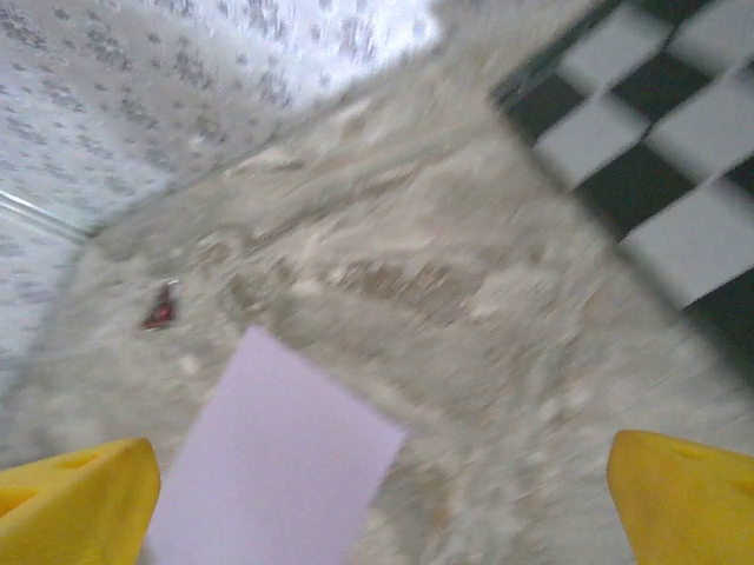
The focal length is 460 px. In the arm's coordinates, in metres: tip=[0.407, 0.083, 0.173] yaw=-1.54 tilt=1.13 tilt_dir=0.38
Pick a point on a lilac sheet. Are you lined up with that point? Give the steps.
Lilac sheet: at (284, 462)
Where the gripper would land if it went straight down: (595, 519)
Gap right in the picture ≈ -0.196 m
Gap up in the picture ≈ 0.051 m
Picture right, in the arm's axes = (cos(yaw), sin(yaw)) = (cos(-1.54), sin(-1.54)) = (0.031, -1.000)
Picture up, in the arm's axes = (-sin(yaw), cos(yaw)) = (1.000, 0.031)
Move = gap right * picture right + gap up * picture up = -0.196 * (0.031, -1.000) + 0.051 * (1.000, 0.031) = (0.045, 0.198) m
Goal = tip + move = (0.407, 0.083) + (0.045, 0.198) = (0.452, 0.281) m
Distance to move = sqrt(0.045^2 + 0.198^2) = 0.203 m
Lined up (within 0.02 m)? 0.203 >= 0.02, so no
